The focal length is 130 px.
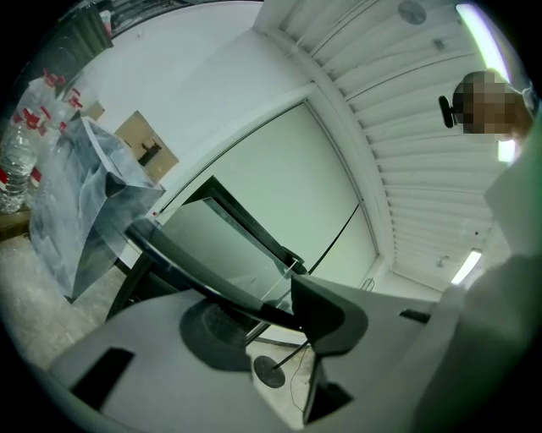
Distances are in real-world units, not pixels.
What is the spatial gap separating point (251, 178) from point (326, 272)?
1694mm

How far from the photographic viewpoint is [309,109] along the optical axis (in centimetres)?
128.6

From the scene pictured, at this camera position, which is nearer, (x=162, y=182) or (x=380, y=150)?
(x=162, y=182)

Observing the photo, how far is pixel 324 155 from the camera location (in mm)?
1462

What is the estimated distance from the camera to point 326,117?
51.03 inches

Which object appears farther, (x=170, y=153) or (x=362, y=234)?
(x=362, y=234)

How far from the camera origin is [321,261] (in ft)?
5.455

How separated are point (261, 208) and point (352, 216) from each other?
4.991 ft

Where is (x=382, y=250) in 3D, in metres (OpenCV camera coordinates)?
(2.544, 0.842, 2.354)

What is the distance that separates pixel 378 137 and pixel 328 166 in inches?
32.71

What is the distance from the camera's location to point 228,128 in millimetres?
818

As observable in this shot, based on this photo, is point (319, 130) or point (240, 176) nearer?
point (240, 176)

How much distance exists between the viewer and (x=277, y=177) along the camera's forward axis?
4.079 ft

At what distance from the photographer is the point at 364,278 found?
2.365 m

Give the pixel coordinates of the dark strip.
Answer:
[196,275]

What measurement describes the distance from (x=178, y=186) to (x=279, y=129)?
1.099 metres

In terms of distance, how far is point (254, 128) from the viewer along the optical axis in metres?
1.079

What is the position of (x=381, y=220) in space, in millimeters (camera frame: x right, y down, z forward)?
(1937, 105, 1859)
